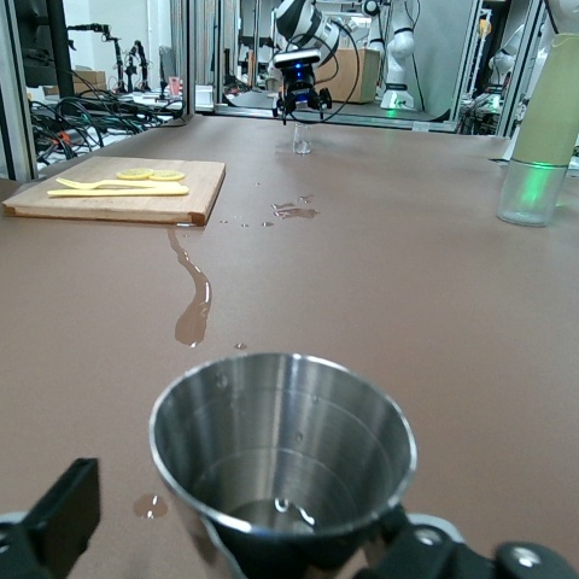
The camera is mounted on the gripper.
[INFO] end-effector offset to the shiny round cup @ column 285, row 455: Right 1.9 cm, up 0.8 cm, back 0.5 cm.
